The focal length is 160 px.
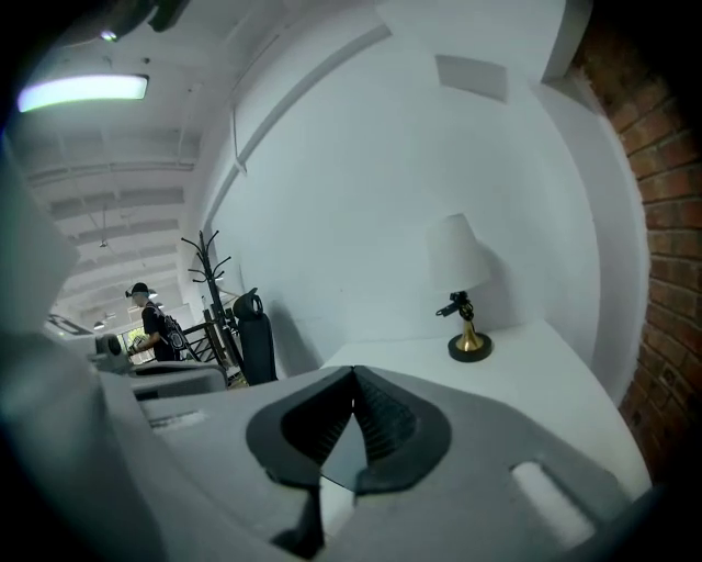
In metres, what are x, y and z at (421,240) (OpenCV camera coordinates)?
(0.243, -0.139, 0.543)

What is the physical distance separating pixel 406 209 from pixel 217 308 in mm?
1459

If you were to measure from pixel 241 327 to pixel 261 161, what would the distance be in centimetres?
118.0

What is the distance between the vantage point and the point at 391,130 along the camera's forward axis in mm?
499

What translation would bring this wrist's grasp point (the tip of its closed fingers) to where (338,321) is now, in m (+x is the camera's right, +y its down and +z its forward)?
(-0.061, 0.151, 0.716)

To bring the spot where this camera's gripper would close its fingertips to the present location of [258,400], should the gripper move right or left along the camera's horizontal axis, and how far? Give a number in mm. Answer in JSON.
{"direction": "left", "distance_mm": 32}

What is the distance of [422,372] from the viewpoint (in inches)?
16.58

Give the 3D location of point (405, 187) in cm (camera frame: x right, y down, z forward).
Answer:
(19.0, -33.5, 53.1)

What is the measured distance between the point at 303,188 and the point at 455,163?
2.287 ft

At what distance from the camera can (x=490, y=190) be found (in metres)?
0.390

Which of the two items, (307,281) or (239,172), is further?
(239,172)

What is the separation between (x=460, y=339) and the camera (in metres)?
0.449

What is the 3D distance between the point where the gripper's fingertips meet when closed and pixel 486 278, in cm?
41.1

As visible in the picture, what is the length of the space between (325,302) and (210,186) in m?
1.997

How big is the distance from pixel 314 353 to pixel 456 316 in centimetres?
84.1

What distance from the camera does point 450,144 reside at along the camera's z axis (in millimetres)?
414

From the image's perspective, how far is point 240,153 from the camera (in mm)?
957

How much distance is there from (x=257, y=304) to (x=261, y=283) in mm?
285

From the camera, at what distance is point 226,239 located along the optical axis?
1447mm

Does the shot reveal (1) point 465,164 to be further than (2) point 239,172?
No

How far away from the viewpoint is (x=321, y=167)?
0.694 metres

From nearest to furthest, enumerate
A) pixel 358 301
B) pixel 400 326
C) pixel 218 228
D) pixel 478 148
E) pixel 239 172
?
pixel 478 148
pixel 400 326
pixel 358 301
pixel 239 172
pixel 218 228

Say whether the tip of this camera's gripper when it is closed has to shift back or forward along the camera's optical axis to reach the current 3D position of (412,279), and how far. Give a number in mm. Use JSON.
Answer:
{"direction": "forward", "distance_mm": 480}

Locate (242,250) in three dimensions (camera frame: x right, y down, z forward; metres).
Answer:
(-0.930, -0.257, 1.257)

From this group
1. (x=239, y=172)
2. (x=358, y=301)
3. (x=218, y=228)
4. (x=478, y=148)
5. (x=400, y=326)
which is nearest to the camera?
(x=478, y=148)

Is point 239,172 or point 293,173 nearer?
point 293,173

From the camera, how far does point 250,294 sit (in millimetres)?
889
